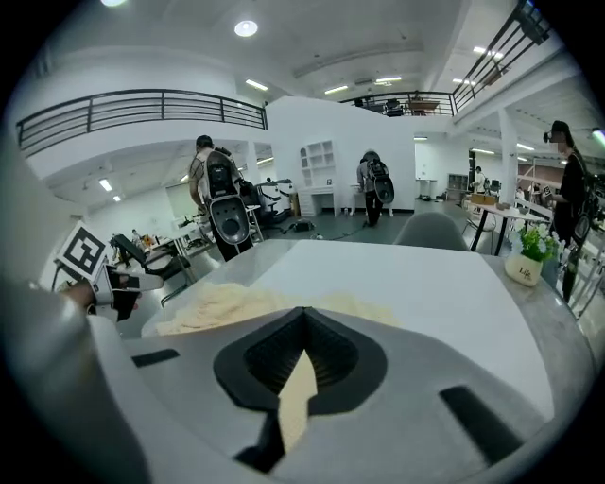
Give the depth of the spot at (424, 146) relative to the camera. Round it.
It's 373 cm away.
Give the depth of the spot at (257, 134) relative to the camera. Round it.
It's 374 cm away.
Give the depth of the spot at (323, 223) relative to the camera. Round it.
It's 317 cm away.
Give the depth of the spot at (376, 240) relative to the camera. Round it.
It's 208 cm away.
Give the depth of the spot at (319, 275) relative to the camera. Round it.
It's 40 cm away.
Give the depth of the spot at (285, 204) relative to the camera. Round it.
It's 404 cm away.
